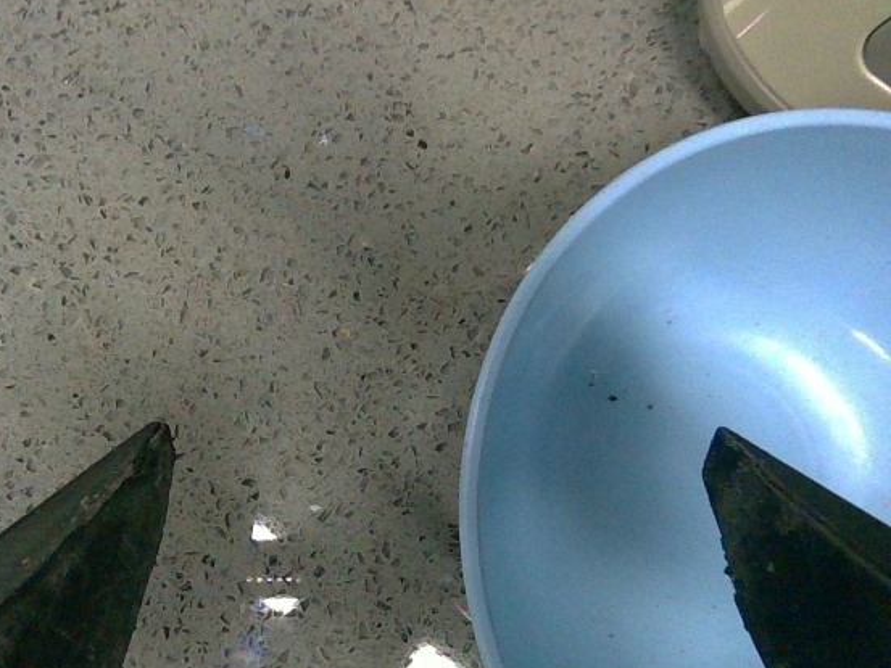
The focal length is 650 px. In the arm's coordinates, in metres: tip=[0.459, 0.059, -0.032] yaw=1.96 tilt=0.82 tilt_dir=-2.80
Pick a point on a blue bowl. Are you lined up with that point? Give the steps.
Blue bowl: pixel (714, 293)
Spot straight below the gripper: (439, 447)
Gap right in the image ≈ 0.069 m
Gap up in the image ≈ 0.040 m
Image right, in the arm's axes = (cos(yaw), sin(yaw)) = (cos(1.96), sin(1.96)) = (-0.379, 0.925)
Image up, in the arm's axes = (-sin(yaw), cos(yaw)) = (-0.925, -0.379)
Move = gap right × image right + gap up × image up = 0.069 × (-0.379, 0.925) + 0.040 × (-0.925, -0.379) = (-0.063, 0.049) m
New position = tip + move = (0.459, 0.059) + (-0.063, 0.049) = (0.396, 0.108) m
Distance to move = √((-0.063)² + 0.049²) = 0.080 m
Lined up (within 0.02 m)? 0.080 ≥ 0.02, so no
